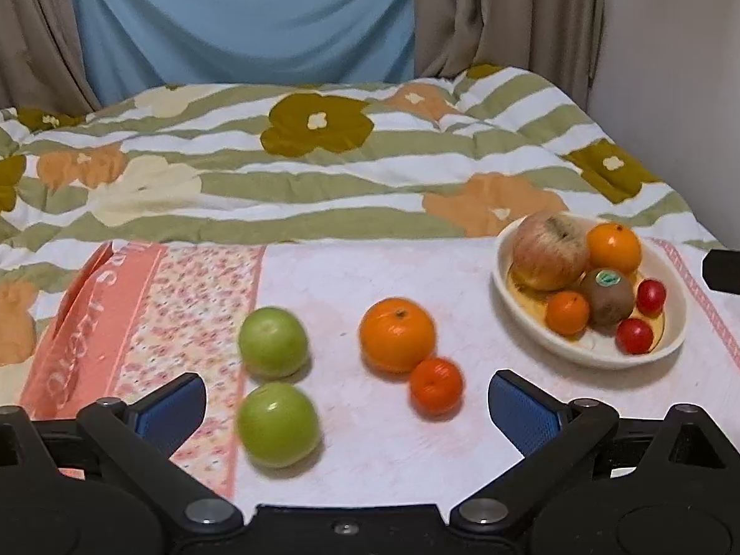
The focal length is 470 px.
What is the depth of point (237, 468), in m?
0.286
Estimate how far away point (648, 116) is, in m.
1.106
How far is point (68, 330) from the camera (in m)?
0.344
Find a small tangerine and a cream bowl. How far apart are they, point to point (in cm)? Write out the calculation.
Small tangerine: at (435, 386), depth: about 30.2 cm
Cream bowl: at (672, 332), depth: about 33.6 cm
Offset in the image plane: about 23.0 cm
Depth offset = 33.6 - 30.2 = 3.4 cm
Straight-line distance = sqrt(offset in the image plane^2 + depth offset^2) = sqrt(23.0^2 + 3.4^2) = 23.2 cm
